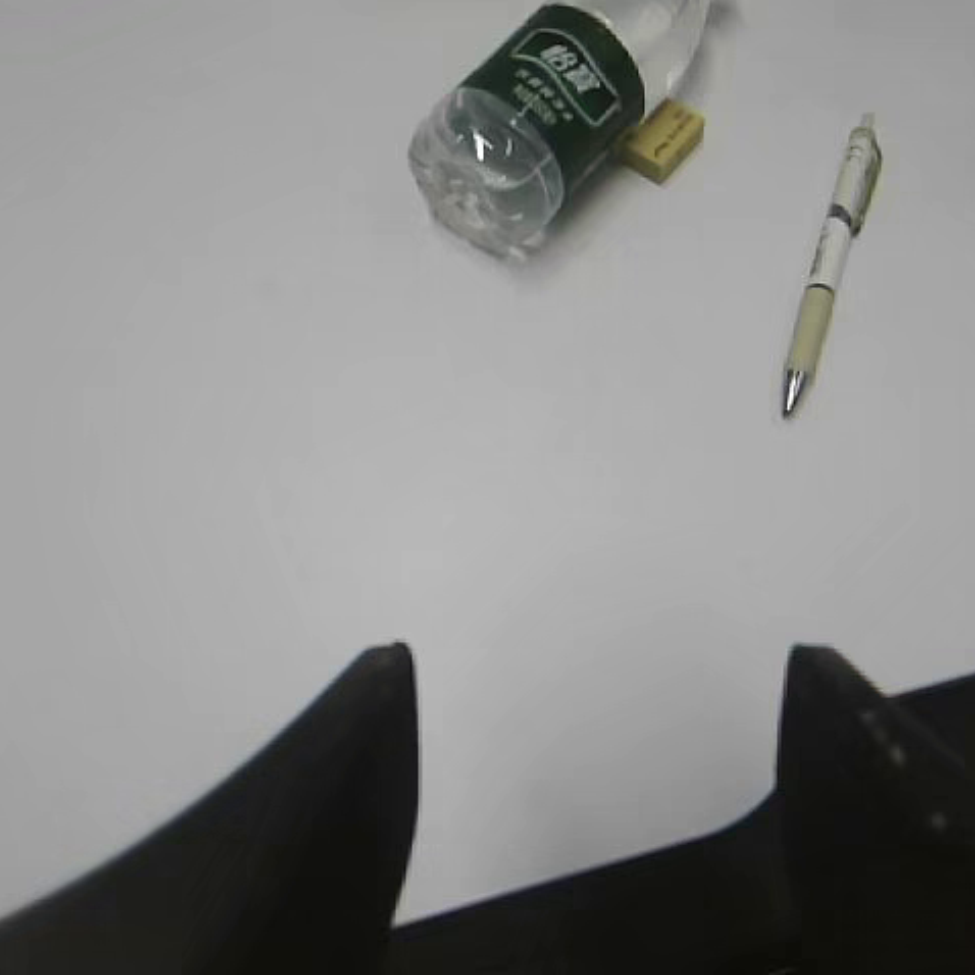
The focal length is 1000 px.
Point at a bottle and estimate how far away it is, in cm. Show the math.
Position in the image: (502, 149)
Edges: (502, 45), (613, 142)
Size in the image = √((613 - 502)² + (142 - 45)²) = 147 px
Actual size ≈ 5.3 cm
Depth = focal length · actual size / size in the image = 1000 · 5.3 / 147 = 36.1 cm
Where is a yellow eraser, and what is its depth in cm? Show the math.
Position in the image: (657, 147)
Edges: (635, 168), (692, 110)
Size in the image = √((692 - 635)² + (168 - 110)²) = 81 px
Actual size ≈ 3.5 cm
Depth = focal length · actual size / size in the image = 1000 · 3.5 / 81 = 43.2 cm
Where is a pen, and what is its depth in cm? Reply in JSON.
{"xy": [861, 164], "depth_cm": 40.6}
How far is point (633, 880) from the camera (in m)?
0.300
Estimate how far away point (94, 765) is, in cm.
31.3
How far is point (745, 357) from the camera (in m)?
0.377
